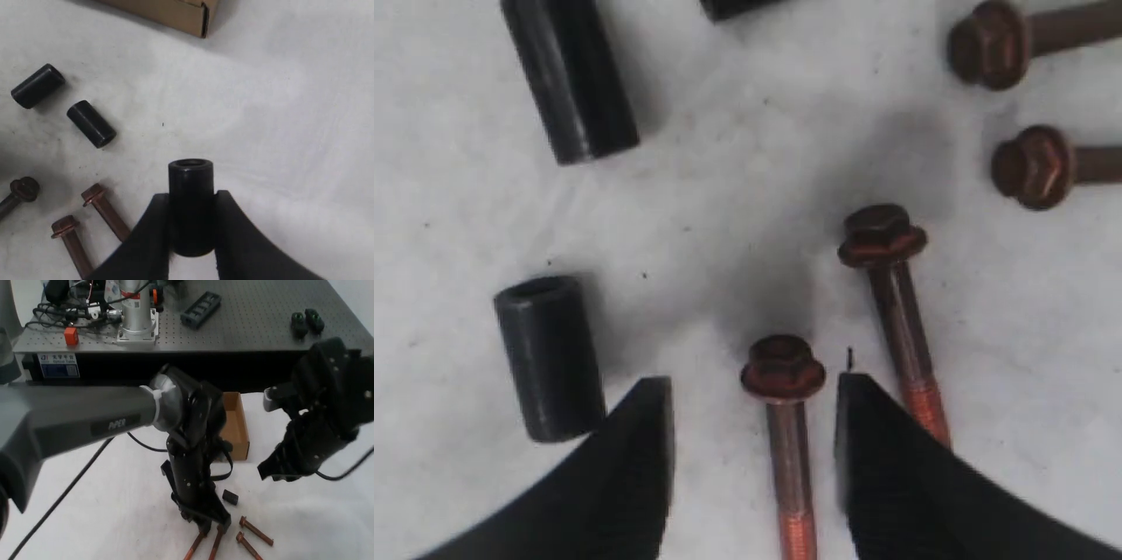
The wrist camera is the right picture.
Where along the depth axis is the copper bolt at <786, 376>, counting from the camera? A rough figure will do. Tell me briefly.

Approximately 0.13 m.

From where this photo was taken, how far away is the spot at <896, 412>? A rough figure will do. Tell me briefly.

I'd estimate 0.10 m.

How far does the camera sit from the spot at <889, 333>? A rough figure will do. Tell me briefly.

Looks like 0.14 m.

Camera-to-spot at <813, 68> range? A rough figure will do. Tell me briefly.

Depth: 0.13 m.

